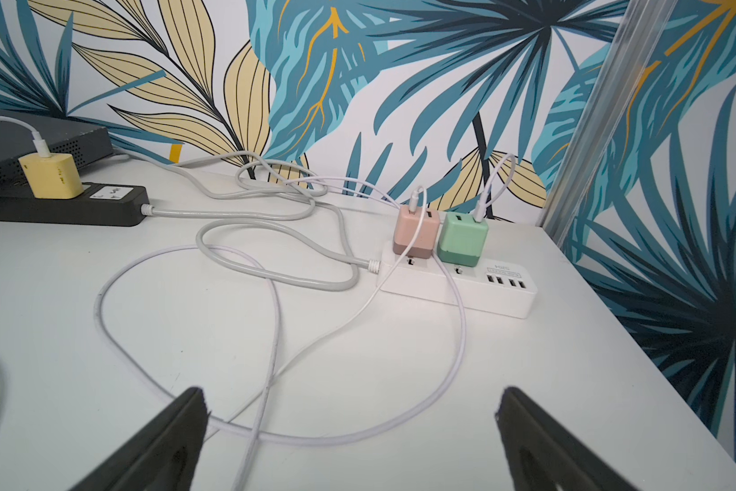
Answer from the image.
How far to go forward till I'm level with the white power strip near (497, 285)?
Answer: 0.187 meters forward.
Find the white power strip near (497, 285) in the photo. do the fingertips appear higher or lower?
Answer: In the photo, the fingertips appear lower than the white power strip near (497, 285).
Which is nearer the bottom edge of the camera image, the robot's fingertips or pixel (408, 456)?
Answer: Pixel (408, 456) is closer to the bottom edge than the robot's fingertips.
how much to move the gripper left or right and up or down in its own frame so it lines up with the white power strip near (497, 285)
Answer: It's 0.144 meters right and 0.093 meters down.
